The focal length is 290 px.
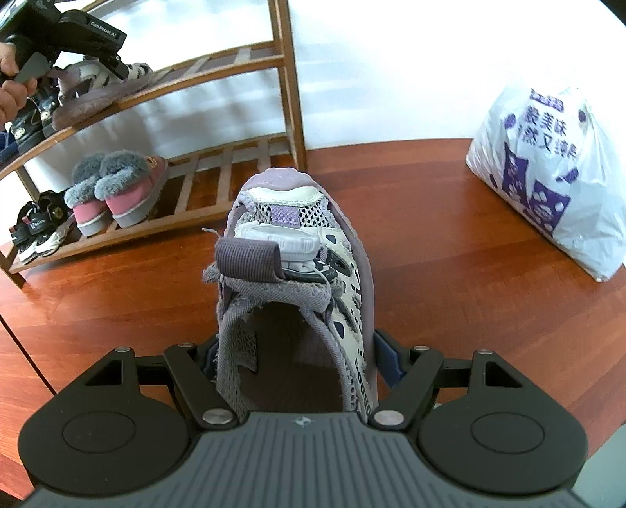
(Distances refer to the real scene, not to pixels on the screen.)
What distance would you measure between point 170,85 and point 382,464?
0.365 m

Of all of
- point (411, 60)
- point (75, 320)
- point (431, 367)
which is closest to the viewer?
point (431, 367)

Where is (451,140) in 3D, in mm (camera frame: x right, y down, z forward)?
(369, -298, 607)

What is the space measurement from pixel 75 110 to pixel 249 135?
382mm

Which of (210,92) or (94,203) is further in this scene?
(210,92)

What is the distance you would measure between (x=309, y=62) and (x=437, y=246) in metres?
0.407

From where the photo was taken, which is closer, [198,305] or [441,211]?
[198,305]

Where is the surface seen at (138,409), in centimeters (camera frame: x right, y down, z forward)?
(-3.7, 3.4, 5.2)

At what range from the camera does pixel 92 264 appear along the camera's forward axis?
45.2 centimetres

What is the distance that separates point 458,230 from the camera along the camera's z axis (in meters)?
0.416

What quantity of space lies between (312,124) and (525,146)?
41.4cm

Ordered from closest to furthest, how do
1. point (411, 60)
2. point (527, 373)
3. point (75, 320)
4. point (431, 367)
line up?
point (431, 367), point (527, 373), point (75, 320), point (411, 60)

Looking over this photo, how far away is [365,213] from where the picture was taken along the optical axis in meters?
0.458

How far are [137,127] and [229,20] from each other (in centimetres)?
28.2

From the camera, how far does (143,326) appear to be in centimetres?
35.8

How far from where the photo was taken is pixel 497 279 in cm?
34.9

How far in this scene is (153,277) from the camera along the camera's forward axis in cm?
41.5

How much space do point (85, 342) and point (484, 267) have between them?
612mm

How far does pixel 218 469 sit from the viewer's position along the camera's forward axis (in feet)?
0.129

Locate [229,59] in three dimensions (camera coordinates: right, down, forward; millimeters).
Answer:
(-112, -315, 365)

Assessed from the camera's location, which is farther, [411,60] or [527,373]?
[411,60]

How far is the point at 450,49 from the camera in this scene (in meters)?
0.442

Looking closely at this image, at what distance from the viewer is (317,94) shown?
514 millimetres
